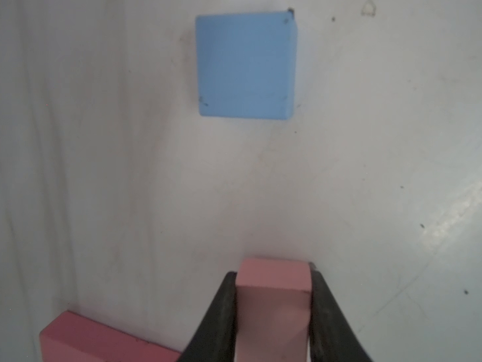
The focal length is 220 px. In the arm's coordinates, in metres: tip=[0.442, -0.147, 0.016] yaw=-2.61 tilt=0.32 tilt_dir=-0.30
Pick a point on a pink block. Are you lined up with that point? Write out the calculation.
Pink block: at (271, 290)
Spot straight below the gripper: (273, 285)
Error right in the picture ≈ 0.002 m
Error up in the picture ≈ 0.009 m, ignoring height (the point only appears below the landing spot because of the viewpoint)
Picture right, in the arm's axes = (cos(yaw), sin(yaw)) = (cos(-2.61), sin(-2.61)) = (-0.862, -0.507)
Picture up, in the arm's axes = (-sin(yaw), cos(yaw)) = (0.507, -0.862)
Move = error right · picture right + error up · picture up = 0.002 · (-0.862, -0.507) + 0.009 · (0.507, -0.862) = (0.003, -0.009) m
Target = tip + move = (0.442, -0.147) + (0.003, -0.009) = (0.445, -0.156) m
Distance to move = √(0.003² + (-0.009)²) = 0.009 m
Lined up (within 0.02 m)? 0.009 < 0.02, so yes
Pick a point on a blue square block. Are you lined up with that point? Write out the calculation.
Blue square block: at (246, 66)
Spot straight below the gripper: (273, 285)
Error right in the picture ≈ -0.006 m
Error up in the picture ≈ 0.081 m
Picture right, in the arm's axes = (cos(yaw), sin(yaw)) = (cos(-2.61), sin(-2.61)) = (-0.862, -0.507)
Picture up, in the arm's axes = (-sin(yaw), cos(yaw)) = (0.507, -0.862)
Move = error right · picture right + error up · picture up = -0.006 · (-0.862, -0.507) + 0.081 · (0.507, -0.862) = (0.046, -0.067) m
Target = tip + move = (0.442, -0.147) + (0.046, -0.067) = (0.488, -0.214) m
Distance to move = √(0.046² + (-0.067)²) = 0.081 m
Lined up (within 0.02 m)? 0.081 ≥ 0.02, so no
